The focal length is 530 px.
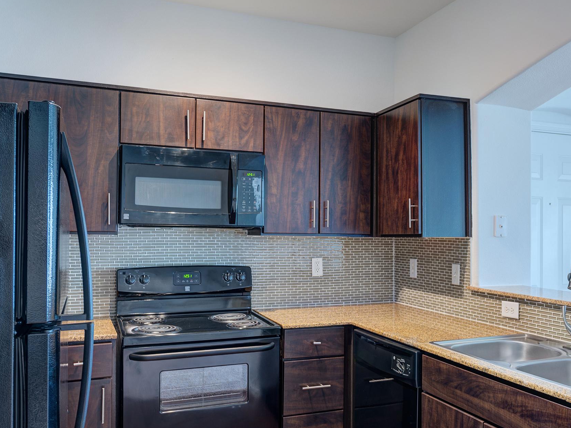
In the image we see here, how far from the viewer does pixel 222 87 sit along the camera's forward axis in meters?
3.20

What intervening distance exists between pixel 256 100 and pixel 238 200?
706 millimetres

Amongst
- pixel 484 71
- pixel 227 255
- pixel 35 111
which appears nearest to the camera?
pixel 35 111

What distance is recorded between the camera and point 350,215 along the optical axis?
3.13 m

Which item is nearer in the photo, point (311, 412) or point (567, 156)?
point (311, 412)

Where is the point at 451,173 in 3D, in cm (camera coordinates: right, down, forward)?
(87, -21, 273)

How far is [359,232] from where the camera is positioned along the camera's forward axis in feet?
10.3

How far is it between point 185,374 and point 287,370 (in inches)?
19.8

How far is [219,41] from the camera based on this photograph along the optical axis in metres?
3.20

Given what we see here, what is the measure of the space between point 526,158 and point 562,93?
649 millimetres

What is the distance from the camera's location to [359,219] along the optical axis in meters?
3.14

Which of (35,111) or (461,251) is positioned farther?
(461,251)

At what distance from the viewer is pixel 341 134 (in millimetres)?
3130

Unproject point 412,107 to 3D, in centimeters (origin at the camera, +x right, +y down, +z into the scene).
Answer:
(66, -56, 275)

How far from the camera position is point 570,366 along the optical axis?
1899 mm

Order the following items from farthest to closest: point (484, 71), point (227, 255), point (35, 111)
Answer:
point (227, 255)
point (484, 71)
point (35, 111)

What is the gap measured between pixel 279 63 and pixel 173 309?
1.60m

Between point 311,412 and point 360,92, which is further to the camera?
point 360,92

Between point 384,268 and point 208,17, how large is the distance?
190 centimetres

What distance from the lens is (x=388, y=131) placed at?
3010mm

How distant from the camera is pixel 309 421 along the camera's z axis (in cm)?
271

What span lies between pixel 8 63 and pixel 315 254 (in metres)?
1.95

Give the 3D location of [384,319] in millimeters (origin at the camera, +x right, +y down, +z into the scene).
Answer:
(537, 569, 2831)
